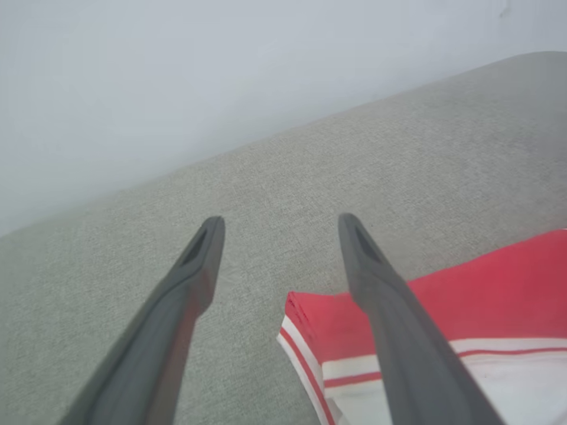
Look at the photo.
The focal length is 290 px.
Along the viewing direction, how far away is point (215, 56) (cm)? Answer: 45.4 centimeters
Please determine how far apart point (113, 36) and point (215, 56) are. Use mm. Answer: 142 millimeters
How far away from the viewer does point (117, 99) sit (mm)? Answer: 449 millimeters
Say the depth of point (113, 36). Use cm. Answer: 39.5 centimeters
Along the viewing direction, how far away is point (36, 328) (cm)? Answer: 24.4 centimeters
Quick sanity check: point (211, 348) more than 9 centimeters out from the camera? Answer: Yes
